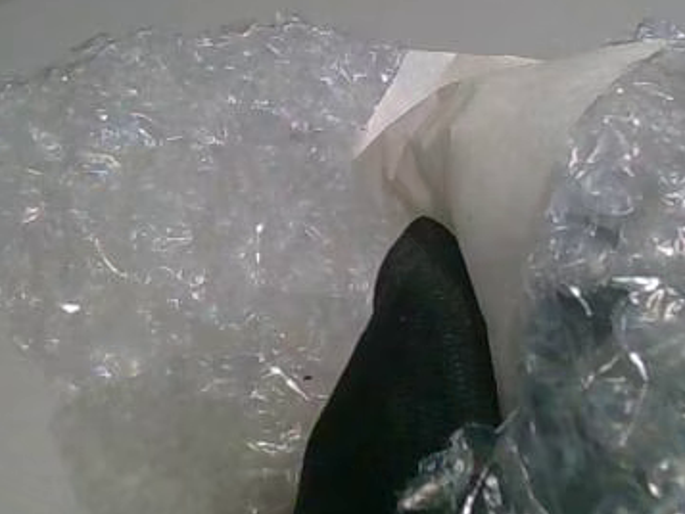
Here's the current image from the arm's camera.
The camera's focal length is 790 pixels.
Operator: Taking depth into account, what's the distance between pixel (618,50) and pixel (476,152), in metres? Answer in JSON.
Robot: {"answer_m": 0.018}
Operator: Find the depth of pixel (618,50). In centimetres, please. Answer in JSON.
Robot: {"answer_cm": 7.8}
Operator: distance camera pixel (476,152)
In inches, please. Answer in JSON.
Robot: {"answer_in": 3.1}
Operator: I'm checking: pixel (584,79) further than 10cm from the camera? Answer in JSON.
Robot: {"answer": false}
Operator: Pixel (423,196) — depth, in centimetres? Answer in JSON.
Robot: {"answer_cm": 10.3}
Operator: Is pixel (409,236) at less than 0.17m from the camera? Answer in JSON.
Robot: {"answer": true}
